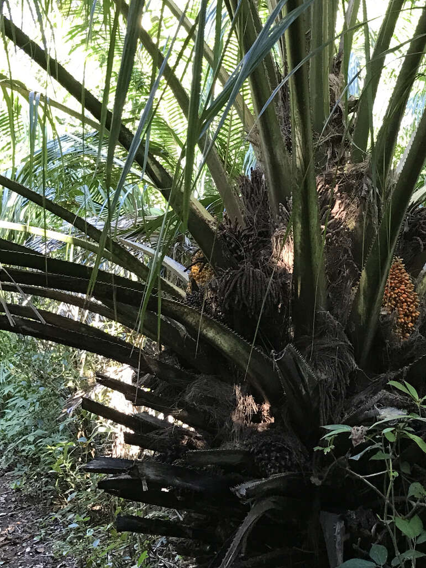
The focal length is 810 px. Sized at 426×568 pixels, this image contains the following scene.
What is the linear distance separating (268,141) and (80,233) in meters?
1.19

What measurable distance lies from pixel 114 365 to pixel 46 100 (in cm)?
266

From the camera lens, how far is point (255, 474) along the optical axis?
182 centimetres

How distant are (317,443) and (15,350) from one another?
12.6 feet

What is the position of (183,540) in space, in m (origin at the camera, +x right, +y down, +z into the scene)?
(-0.08, 0.69, 2.23)

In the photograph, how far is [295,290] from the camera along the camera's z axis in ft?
5.79

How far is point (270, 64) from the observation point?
198 cm

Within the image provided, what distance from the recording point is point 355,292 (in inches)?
73.3

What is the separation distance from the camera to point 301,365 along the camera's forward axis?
1.67 m

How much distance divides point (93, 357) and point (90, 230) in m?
3.00

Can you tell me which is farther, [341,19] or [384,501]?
[341,19]

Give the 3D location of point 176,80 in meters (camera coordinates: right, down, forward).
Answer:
(-0.09, -0.49, 1.92)

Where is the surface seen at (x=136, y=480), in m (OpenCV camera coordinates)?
(-0.16, 0.42, 1.78)

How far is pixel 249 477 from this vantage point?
1832 millimetres

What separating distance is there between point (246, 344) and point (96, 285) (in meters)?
0.35

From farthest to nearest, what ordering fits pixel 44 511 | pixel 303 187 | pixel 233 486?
pixel 44 511 > pixel 233 486 > pixel 303 187

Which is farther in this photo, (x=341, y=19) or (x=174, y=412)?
(x=341, y=19)

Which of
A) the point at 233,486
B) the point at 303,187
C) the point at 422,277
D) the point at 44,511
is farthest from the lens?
the point at 44,511

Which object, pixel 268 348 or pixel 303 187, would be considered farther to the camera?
pixel 268 348

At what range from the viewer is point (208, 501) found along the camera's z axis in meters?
1.86

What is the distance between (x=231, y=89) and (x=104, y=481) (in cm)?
119

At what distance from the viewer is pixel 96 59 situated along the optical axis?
4.47 m

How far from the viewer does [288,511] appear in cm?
183
